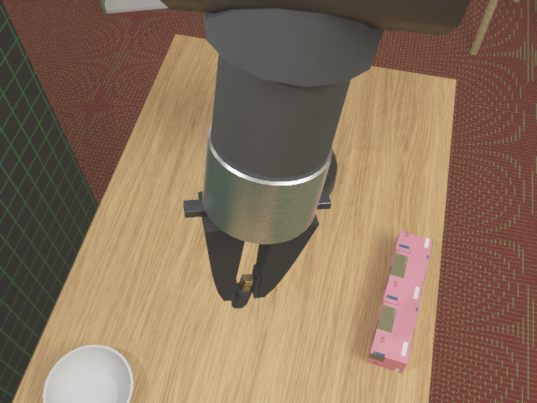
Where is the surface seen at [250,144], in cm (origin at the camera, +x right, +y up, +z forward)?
(-0.9, 2.8, 29.7)

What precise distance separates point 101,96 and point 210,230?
1998 mm

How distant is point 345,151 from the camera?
0.94 meters

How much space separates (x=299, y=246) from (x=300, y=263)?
44.9 centimetres

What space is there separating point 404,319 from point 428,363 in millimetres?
68

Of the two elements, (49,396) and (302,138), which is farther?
(49,396)

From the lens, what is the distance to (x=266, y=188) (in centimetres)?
31.3

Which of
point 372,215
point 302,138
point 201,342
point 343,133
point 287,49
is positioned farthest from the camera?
point 343,133

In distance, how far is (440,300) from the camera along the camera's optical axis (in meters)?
1.79

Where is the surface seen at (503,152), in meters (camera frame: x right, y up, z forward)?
(0.818, 0.171, 2.083)

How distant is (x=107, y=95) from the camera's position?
2.23 m

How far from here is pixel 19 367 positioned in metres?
1.46

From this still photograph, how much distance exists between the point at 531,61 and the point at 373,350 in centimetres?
195.4

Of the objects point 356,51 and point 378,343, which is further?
point 378,343

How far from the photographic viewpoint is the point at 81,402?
731 millimetres

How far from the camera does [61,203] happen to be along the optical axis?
1.52 metres

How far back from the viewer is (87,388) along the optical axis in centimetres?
74.0

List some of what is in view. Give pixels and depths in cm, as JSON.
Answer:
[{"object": "box", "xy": [399, 302], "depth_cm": 76.0}]
